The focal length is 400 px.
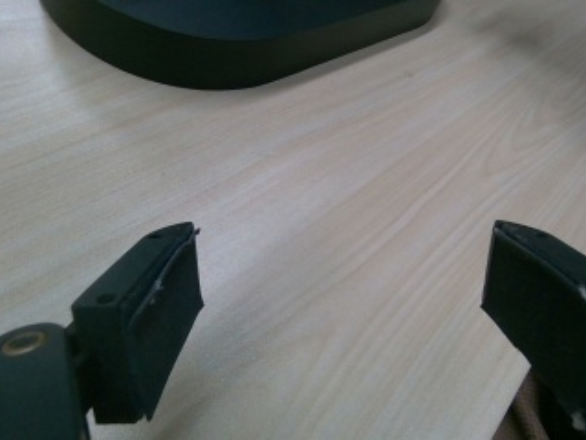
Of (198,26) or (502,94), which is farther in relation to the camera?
(502,94)

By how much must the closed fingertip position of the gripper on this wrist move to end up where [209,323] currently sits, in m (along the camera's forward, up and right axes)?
(0.027, -0.029, -0.042)

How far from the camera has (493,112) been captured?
10.29 inches

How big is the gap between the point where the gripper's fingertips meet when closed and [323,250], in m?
0.056

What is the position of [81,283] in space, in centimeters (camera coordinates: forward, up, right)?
(13.5, -2.1, -7.1)

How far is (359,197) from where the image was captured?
0.620 feet

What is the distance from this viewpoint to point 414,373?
0.499 ft

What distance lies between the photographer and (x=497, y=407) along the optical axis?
0.154 m

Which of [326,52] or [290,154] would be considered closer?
[290,154]

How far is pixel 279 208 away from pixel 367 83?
11.2 cm

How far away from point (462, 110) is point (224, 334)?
0.205 meters

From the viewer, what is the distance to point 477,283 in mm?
183

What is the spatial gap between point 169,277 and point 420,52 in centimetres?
25.8

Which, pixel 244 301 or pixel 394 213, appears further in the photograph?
pixel 394 213

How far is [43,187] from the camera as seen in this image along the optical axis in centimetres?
14.8

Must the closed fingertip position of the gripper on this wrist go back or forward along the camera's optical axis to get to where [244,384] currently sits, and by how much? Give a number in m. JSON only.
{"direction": "forward", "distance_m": 0.020}

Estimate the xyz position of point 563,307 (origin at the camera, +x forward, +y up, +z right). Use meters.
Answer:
(0.071, -0.016, 0.050)

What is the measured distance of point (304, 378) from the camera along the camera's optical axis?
14.0 cm

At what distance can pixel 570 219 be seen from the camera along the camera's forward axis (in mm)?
227

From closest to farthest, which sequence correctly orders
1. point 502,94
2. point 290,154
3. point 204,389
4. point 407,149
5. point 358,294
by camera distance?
point 204,389 → point 358,294 → point 290,154 → point 407,149 → point 502,94

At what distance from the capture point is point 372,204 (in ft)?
0.621

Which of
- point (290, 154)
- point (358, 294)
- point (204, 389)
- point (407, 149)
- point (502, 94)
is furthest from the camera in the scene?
point (502, 94)

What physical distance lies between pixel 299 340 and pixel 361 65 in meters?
0.175

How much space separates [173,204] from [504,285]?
0.397ft

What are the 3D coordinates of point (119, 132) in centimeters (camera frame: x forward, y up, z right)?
(16.9, 3.7, -7.3)

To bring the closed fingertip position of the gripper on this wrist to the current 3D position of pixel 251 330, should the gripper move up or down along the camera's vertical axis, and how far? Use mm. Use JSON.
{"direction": "down", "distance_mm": 32}

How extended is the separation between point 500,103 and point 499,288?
22.6cm
